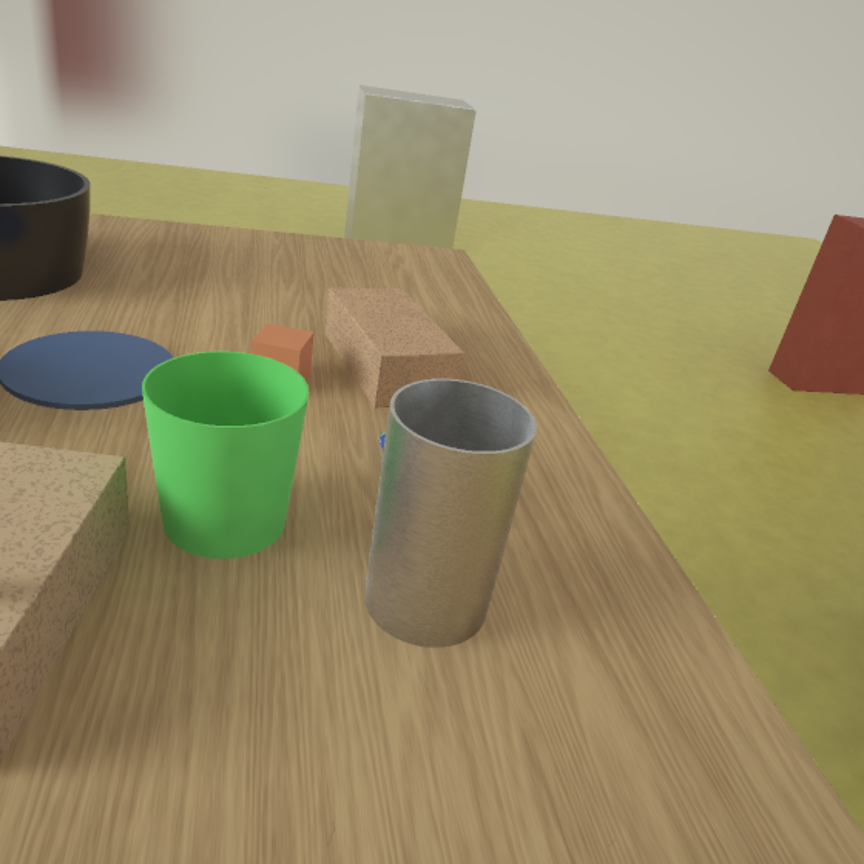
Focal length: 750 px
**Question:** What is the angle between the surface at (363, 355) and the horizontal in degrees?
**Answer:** 90°.

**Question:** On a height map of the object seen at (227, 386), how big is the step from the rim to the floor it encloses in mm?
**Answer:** 71 millimeters.

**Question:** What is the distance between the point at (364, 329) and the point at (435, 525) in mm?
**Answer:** 248 millimeters.

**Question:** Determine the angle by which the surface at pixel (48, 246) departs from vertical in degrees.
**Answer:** 9°.

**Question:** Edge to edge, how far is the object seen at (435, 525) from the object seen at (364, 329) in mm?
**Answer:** 150 millimeters.

